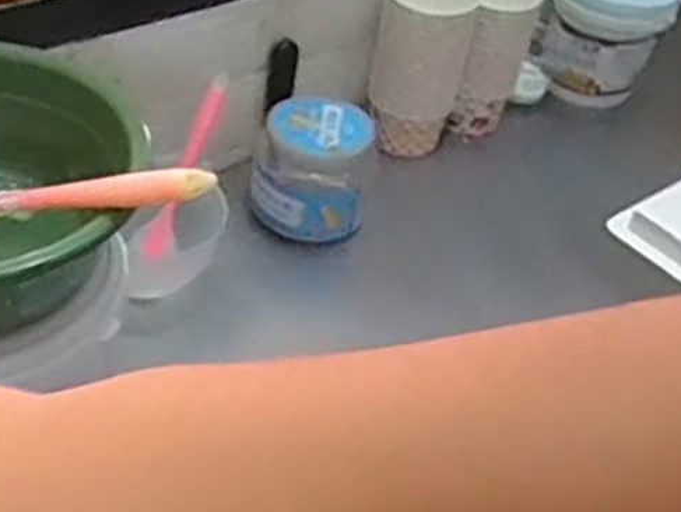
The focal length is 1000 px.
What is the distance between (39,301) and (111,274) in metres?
0.052

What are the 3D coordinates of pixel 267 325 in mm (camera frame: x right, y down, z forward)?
(-68, 64, 923)

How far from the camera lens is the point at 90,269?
66.2 cm

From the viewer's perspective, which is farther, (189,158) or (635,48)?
(635,48)

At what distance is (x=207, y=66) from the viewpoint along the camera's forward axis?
846mm

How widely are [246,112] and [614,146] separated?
0.420 metres

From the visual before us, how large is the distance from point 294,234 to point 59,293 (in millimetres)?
270

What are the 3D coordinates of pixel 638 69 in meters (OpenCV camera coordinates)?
(0.312, -0.196, 1.072)

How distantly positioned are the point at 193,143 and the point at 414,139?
24.0 cm

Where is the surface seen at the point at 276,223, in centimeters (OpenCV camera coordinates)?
(-5.7, -2.9, 87.6)

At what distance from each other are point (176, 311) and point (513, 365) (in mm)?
671

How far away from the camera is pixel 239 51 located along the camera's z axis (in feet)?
2.824

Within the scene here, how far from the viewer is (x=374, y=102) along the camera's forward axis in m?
0.958

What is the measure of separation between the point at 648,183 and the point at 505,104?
0.179m

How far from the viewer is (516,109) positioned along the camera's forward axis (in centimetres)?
106.5

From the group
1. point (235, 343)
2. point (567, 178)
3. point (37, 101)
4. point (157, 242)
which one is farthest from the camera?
point (567, 178)

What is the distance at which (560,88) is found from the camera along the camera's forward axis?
108.8 centimetres

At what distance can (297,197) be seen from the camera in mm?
856

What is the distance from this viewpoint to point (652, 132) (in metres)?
1.090

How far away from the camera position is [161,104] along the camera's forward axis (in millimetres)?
829

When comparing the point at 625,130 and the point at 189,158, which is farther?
the point at 625,130

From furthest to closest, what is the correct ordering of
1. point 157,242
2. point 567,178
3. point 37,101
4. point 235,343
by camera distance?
point 567,178, point 235,343, point 157,242, point 37,101
